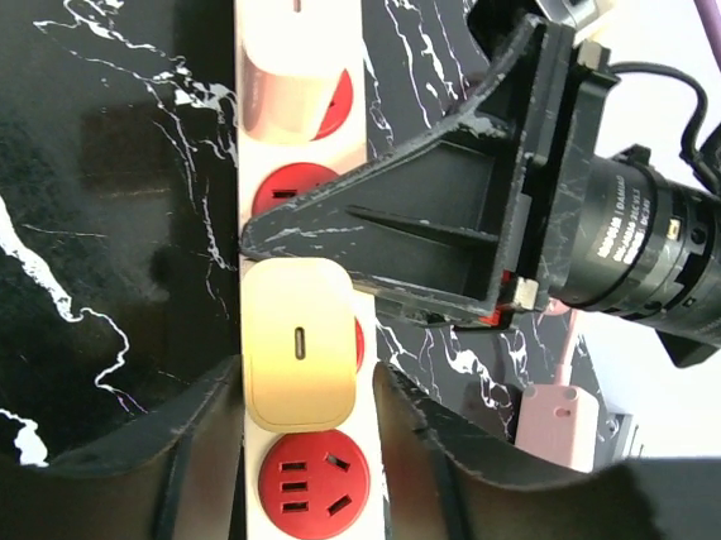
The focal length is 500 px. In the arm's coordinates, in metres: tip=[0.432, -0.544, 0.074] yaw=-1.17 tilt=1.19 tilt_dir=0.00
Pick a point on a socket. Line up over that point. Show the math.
Socket: at (314, 473)
Spot straight below the gripper: (215, 374)
Error right in the image ≈ 0.011 m
Error up in the image ≈ -0.032 m
Image right, in the arm's axes = (cos(yaw), sin(yaw)) = (cos(-1.17), sin(-1.17)) = (0.390, -0.921)
Image up, in the arm's axes = (-sin(yaw), cos(yaw)) = (0.921, 0.390)
Move = error right · image right + error up · image up = 0.011 · (0.390, -0.921) + (-0.032) · (0.921, 0.390) = (-0.025, -0.023) m
Goal = tip + move = (0.432, -0.544) + (-0.025, -0.023) = (0.407, -0.567) m
Distance to move = √((-0.025)² + (-0.023)²) = 0.034 m
Lined up already (within 0.02 m)? 0.034 ≥ 0.02, so no
